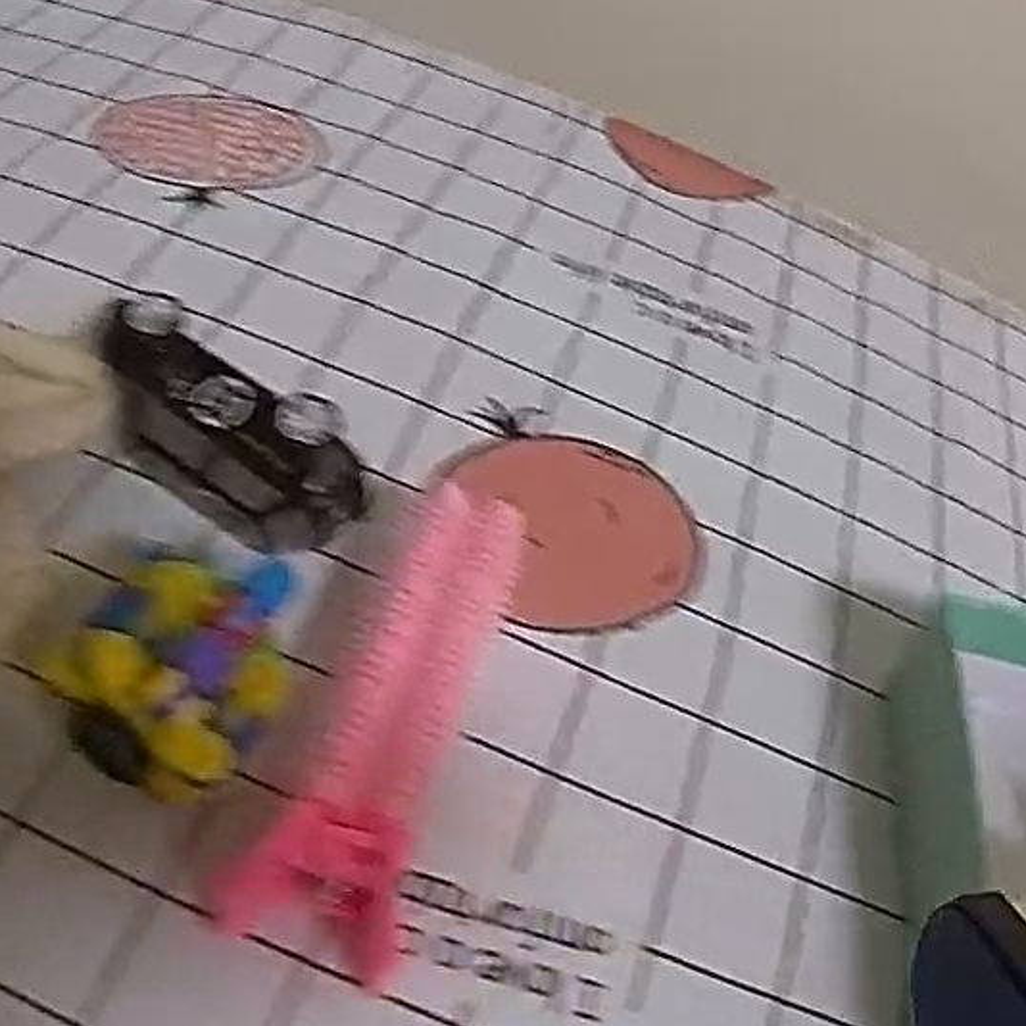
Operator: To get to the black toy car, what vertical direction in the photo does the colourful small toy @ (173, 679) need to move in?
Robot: up
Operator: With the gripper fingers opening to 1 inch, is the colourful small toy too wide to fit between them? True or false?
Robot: true
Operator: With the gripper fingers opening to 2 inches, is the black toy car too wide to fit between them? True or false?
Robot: false
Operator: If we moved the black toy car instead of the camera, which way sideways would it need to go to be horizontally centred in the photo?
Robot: right
